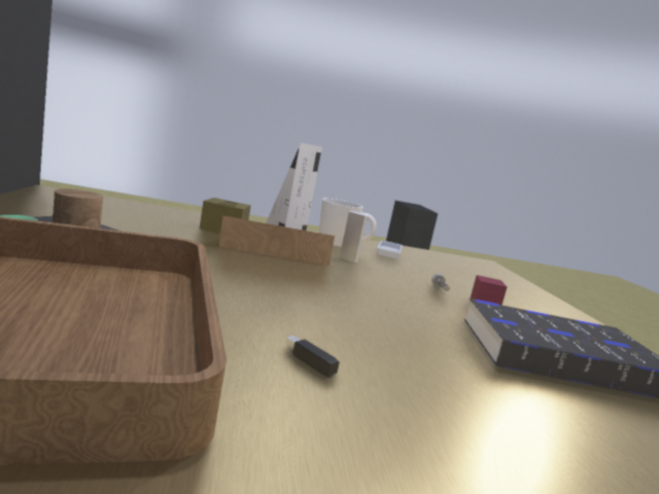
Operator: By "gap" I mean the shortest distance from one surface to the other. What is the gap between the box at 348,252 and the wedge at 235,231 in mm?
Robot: 20
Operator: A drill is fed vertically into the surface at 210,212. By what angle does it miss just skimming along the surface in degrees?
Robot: 0
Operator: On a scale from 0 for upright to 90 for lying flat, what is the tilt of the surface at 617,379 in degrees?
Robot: 0
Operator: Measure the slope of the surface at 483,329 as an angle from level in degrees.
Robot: 90
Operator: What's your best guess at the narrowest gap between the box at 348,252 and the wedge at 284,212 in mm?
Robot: 71
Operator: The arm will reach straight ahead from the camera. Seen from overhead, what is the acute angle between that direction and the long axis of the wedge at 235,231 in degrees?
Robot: 83
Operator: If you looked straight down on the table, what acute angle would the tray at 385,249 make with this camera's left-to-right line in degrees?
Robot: 79
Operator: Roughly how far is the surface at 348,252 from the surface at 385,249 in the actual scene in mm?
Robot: 115
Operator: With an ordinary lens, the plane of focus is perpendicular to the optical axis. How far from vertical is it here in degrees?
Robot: 12
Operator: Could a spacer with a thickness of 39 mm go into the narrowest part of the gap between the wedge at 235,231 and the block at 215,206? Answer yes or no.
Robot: no
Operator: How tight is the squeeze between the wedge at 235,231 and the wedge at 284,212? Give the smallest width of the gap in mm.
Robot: 11
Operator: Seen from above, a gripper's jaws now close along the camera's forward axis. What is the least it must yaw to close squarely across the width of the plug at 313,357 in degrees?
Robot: 44
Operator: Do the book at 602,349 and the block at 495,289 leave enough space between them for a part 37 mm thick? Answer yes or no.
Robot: yes
